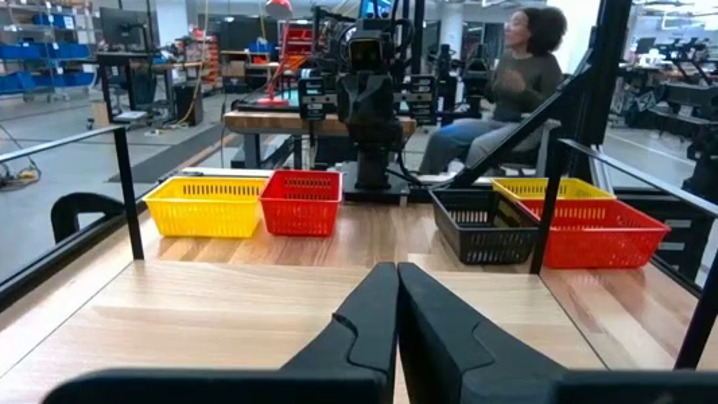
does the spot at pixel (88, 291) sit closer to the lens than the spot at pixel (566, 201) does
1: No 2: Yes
2
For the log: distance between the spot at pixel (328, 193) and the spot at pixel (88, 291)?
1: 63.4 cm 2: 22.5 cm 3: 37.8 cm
3
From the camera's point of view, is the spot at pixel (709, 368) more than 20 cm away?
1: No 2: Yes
2
